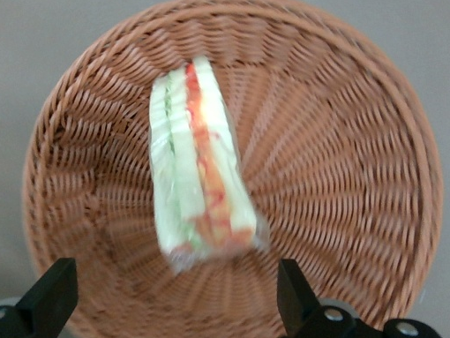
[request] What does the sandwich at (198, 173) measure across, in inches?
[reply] 1.9in
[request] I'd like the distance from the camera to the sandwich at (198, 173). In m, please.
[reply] 0.178m
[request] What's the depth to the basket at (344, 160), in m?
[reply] 0.272m
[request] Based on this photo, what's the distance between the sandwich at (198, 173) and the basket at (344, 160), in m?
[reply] 0.148m
